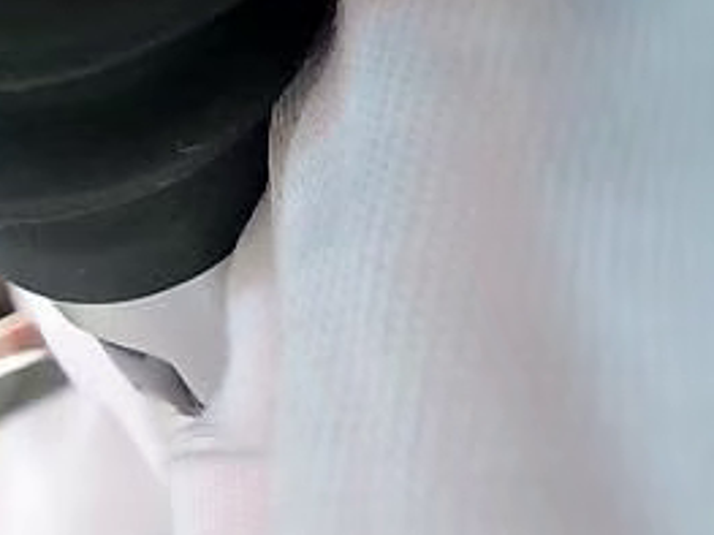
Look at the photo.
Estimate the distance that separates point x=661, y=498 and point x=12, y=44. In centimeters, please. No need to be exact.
6 centimeters
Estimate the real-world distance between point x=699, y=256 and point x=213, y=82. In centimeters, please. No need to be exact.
4 centimeters
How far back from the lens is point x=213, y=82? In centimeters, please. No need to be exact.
7 centimeters
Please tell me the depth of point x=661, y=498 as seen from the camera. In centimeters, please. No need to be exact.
7 centimeters
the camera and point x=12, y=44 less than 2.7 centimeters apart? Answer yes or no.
No
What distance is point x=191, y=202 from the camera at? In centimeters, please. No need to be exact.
8 centimeters
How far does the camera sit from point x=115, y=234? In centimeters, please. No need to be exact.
8 centimeters
